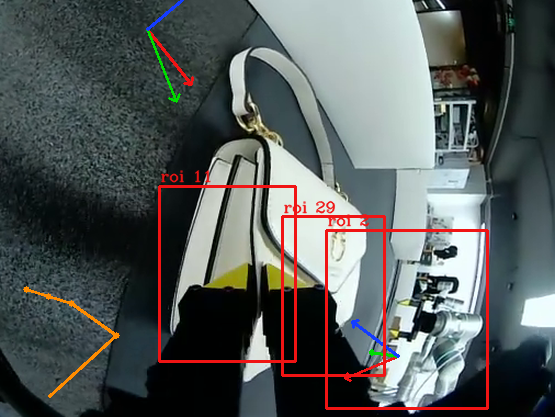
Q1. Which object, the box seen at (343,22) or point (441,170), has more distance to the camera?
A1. Point (441,170)

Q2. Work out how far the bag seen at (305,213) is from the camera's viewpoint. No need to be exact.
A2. ~151 mm

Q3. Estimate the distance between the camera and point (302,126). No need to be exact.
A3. ~248 mm

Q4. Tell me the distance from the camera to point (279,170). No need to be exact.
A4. ~135 mm

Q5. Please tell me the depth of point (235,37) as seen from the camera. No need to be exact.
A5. ~157 mm

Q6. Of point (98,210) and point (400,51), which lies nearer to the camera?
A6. Point (98,210)

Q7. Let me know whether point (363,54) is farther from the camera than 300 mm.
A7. No

